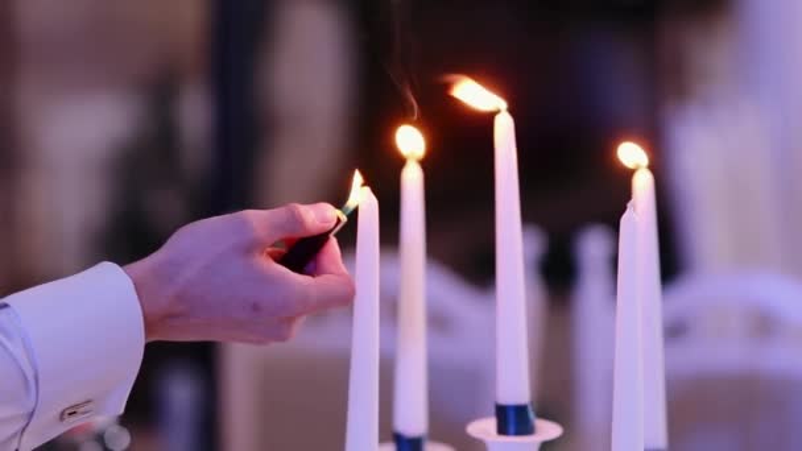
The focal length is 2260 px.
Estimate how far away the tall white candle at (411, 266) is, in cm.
166.6
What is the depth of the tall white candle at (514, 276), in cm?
161.6
